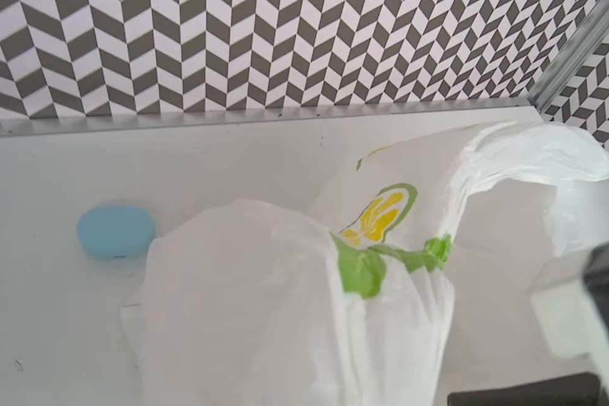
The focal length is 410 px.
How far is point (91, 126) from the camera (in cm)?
44.2
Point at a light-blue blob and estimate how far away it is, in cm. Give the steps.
Location: (116, 230)
Edge pixels: (115, 205), (115, 257)
Size in pixels = 257 - 205 = 52 px
Real size ~ 4.6 cm
Depth = focal length * real size / size in pixels = 410 * 4.6 / 52 = 36.3 cm
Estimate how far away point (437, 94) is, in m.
0.635
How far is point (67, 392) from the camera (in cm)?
31.0
